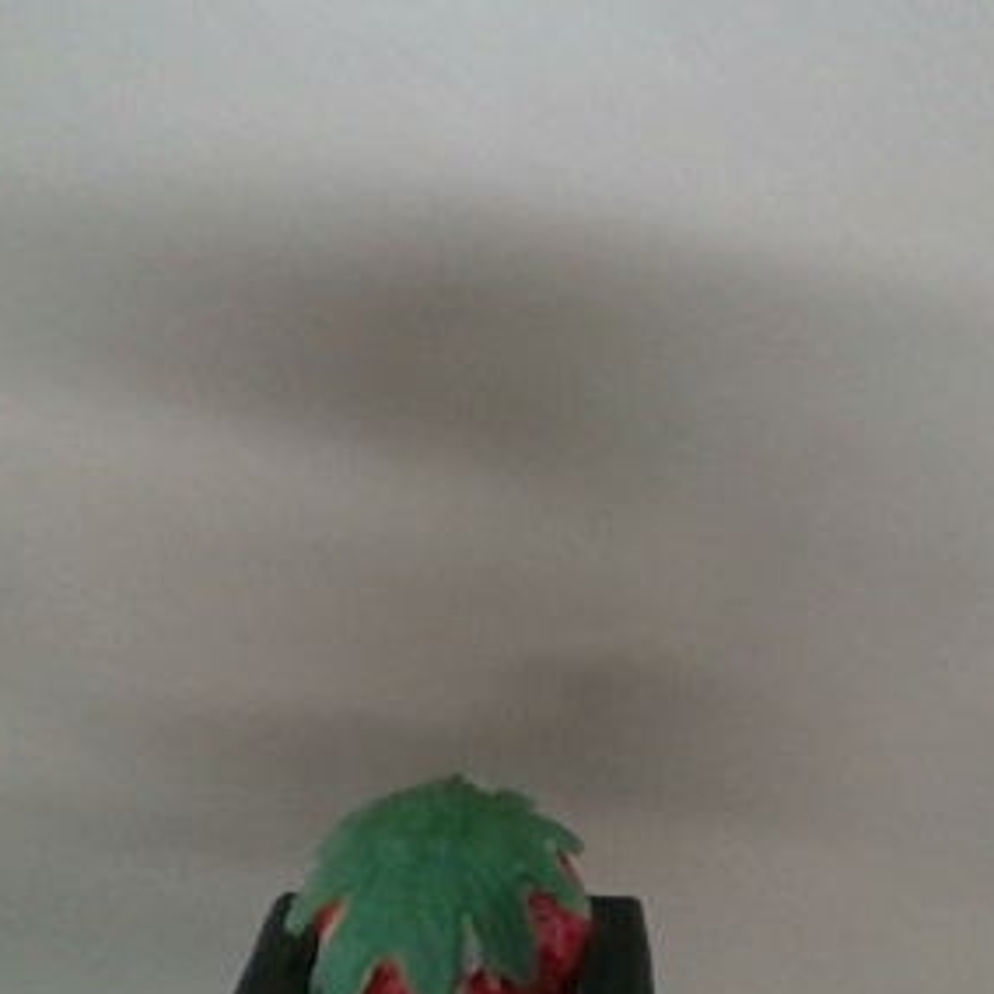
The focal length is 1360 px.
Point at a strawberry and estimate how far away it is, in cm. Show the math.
Position in the image: (446, 904)
Edge pixels: (297, 897), (579, 968)
Size in pixels = √((579 − 297)² + (968 − 897)²) = 291 px
Actual size ≈ 3.3 cm
Distance = focal length × actual size / size in pixels = 1360 × 3.3 / 291 = 15.4 cm
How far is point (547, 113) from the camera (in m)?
0.22
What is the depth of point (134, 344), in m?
0.23
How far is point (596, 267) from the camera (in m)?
0.23
